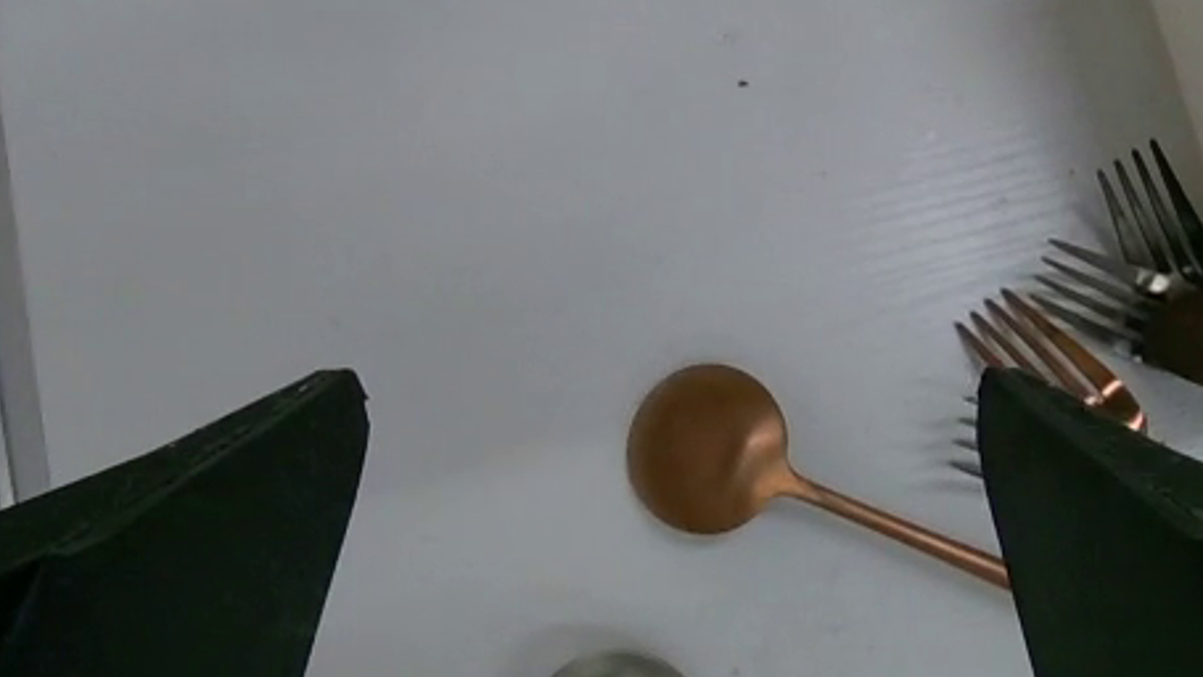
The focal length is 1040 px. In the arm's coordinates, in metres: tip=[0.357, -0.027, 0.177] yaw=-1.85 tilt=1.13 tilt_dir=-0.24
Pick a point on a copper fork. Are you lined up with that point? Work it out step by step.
Copper fork: at (1008, 337)
Where the gripper would land if it went straight down: (737, 459)
Offset right in the picture ≈ 0.078 m
Offset up in the picture ≈ 0.035 m
Picture right, in the arm's axes = (cos(yaw), sin(yaw)) = (cos(-1.85), sin(-1.85)) = (-0.276, -0.961)
Picture up, in the arm's axes = (-sin(yaw), cos(yaw)) = (0.961, -0.276)
Move = offset right × picture right + offset up × picture up = 0.078 × (-0.276, -0.961) + 0.035 × (0.961, -0.276) = (0.012, -0.085) m
Target = tip + move = (0.357, -0.027) + (0.012, -0.085) = (0.369, -0.112) m
Length of the move = √(0.012² + (-0.085)²) = 0.086 m
Lined up (within 0.02 m)? 0.086 ≥ 0.02, so no
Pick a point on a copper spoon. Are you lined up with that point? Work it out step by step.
Copper spoon: at (709, 435)
Where the gripper would land if it went straight down: (737, 459)
Offset right in the picture ≈ -0.008 m
Offset up in the picture ≈ 0.007 m
Picture right, in the arm's axes = (cos(yaw), sin(yaw)) = (cos(-1.85), sin(-1.85)) = (-0.276, -0.961)
Picture up, in the arm's axes = (-sin(yaw), cos(yaw)) = (0.961, -0.276)
Move = offset right × picture right + offset up × picture up = -0.008 × (-0.276, -0.961) + 0.007 × (0.961, -0.276) = (0.009, 0.006) m
Target = tip + move = (0.357, -0.027) + (0.009, 0.006) = (0.366, -0.021) m
Length of the move = √(0.009² + 0.006²) = 0.011 m
Lined up (within 0.02 m)? 0.011 < 0.02, so yes
